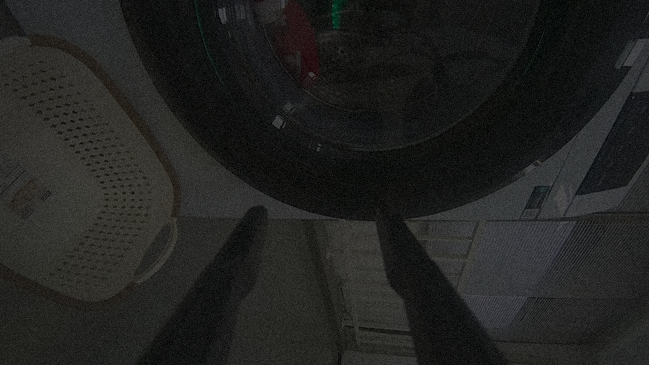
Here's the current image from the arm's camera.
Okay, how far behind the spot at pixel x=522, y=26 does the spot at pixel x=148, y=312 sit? 0.30m more distance.
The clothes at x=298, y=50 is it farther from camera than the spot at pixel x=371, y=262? no
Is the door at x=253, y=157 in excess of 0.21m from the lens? yes
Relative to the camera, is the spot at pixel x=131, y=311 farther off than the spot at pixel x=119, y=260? yes
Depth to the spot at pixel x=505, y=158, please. About 0.32m from the camera.
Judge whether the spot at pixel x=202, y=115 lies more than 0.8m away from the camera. no
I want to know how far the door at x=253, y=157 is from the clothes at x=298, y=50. My estimate is 0.16m.
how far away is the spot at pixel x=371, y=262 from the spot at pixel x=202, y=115 About 1.60m apart.
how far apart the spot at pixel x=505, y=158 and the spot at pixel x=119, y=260 They're about 0.55m apart.
